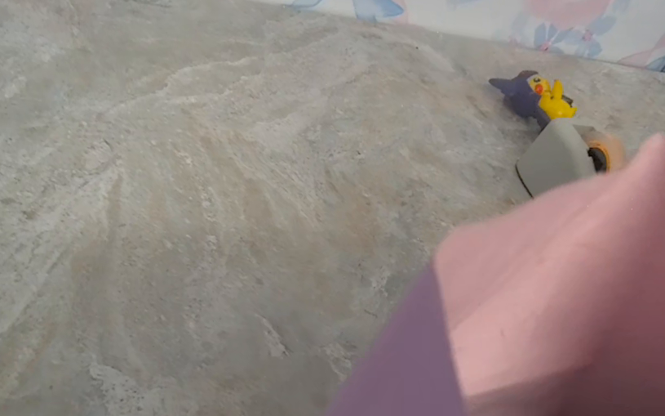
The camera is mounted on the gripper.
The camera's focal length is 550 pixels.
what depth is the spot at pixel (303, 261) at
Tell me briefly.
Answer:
The spot at pixel (303, 261) has a depth from the camera of 12.4in.
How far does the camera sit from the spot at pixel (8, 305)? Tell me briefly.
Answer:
In camera coordinates, the spot at pixel (8, 305) has a depth of 9.7in.
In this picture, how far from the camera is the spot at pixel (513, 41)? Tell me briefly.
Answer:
The z-distance from the camera to the spot at pixel (513, 41) is 25.8in.
